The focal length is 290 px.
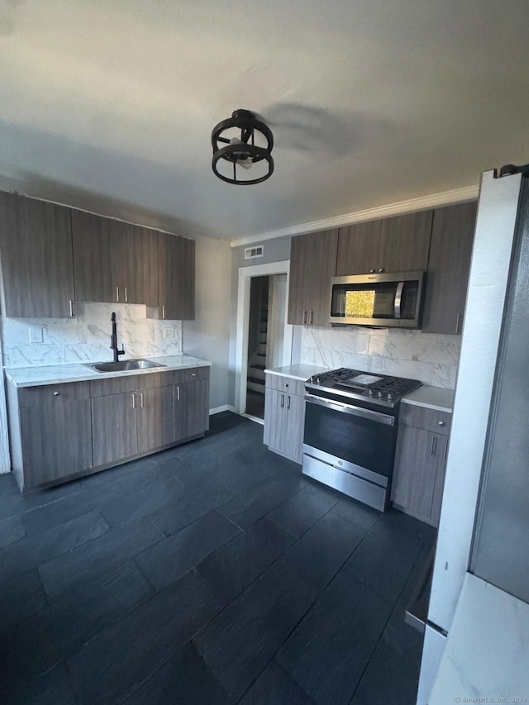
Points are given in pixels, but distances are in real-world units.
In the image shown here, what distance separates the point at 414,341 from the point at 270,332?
2.93 metres

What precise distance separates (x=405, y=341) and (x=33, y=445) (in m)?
3.25

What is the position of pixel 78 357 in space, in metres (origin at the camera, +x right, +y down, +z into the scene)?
(-1.89, 0.05, 2.89)

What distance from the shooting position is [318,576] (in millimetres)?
1684

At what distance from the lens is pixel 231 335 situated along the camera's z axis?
430cm

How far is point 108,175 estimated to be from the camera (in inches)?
89.4

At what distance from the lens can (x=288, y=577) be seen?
167 cm

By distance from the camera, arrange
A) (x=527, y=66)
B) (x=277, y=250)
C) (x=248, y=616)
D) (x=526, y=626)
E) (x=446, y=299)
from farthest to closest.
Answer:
(x=277, y=250) > (x=446, y=299) > (x=248, y=616) > (x=527, y=66) > (x=526, y=626)

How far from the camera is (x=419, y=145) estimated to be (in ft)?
5.65

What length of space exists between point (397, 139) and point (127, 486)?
3192 millimetres

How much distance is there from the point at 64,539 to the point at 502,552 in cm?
235

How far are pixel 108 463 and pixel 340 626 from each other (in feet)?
7.37

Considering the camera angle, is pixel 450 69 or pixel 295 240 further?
pixel 295 240

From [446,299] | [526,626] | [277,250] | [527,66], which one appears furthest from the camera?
[277,250]

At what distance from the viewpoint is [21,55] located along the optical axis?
121 cm

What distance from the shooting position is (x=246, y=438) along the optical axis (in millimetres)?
3475

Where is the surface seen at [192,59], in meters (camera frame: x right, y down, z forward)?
(-0.31, -1.24, 1.21)

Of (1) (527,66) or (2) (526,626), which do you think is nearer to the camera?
(2) (526,626)

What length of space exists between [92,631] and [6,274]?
244 centimetres

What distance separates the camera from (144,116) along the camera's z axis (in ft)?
5.11

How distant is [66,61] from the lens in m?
1.24

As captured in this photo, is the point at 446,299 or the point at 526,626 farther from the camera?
the point at 446,299

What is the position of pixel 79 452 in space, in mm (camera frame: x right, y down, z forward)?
(-1594, 863, 2465)
